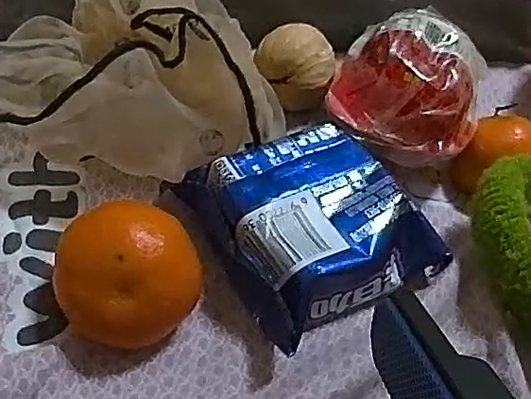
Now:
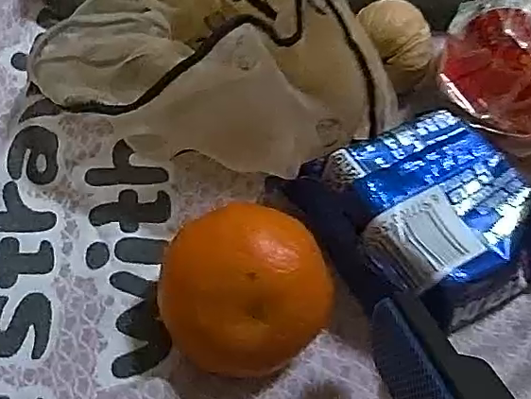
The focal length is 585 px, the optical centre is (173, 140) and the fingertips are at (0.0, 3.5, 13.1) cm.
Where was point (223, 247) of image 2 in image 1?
[102, 236]
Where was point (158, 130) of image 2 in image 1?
[72, 140]
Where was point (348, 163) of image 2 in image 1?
[226, 169]
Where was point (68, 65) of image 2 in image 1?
out of view
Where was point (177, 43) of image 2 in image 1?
[84, 66]
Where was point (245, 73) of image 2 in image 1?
[131, 90]
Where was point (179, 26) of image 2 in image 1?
[91, 50]
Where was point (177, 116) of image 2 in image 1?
[75, 126]
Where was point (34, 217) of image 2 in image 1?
out of view
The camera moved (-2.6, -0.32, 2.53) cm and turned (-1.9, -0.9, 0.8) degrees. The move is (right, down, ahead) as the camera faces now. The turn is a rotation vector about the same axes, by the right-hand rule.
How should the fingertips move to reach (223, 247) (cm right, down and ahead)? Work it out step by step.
Match in image 1: (102, 236)
Lens distortion: small
Without the rotation = (102, 236) rotated by (1.9, 0.9, -0.8) degrees = (113, 217)
Disparity in x = 113 - 223 = -110 px
Pixels from centre = 113 - 173 = -60 px
Depth = (focal length * move right - pixels from centre * move ahead) / disparity = (585 * (-2.6) - (-60) * 2.53) / (-110) = (-1521 - (-151.8)) / (-110) = -1369.2 / (-110) = 12.4 cm
Right of the camera = (x - centre x) * depth / focal length = (223 - 173) * 12.4 / 585 = 1.1 cm
Down from the camera = (y - centre y) * depth / focal length = (247 - 140) * 12.4 / 585 = 2.3 cm
From the fingertips = (right, down, depth) - fingertips = (1.1, 2.3, 12.4) - (0.0, 3.5, 13.1) = (1.1, -1.2, -0.7) cm
Between the fingers? maybe
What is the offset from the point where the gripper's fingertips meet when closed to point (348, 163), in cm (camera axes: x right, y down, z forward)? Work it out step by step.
Match in image 1: (226, 169)
Lens distortion: small
Without the rotation = (226, 169) rotated by (1.9, 0.9, -0.8) degrees = (235, 149)
Disparity in x = 235 - 348 = -113 px
Pixels from centre = 235 - 173 = 62 px
Depth = (focal length * move right - pixels from centre * move ahead) / disparity = (585 * (-2.6) - 62 * 2.53) / (-113) = (-1521 - 156.86) / (-113) = -1677.86 / (-113) = 14.8 cm
Right of the camera = (x - centre x) * depth / focal length = (348 - 173) * 14.8 / 585 = 4.4 cm
Down from the camera = (y - centre y) * depth / focal length = (163 - 140) * 14.8 / 585 = 0.6 cm
From the fingertips = (right, down, depth) - fingertips = (4.4, 0.6, 14.8) - (0.0, 3.5, 13.1) = (4.4, -2.9, 1.7) cm
Between the fingers? no
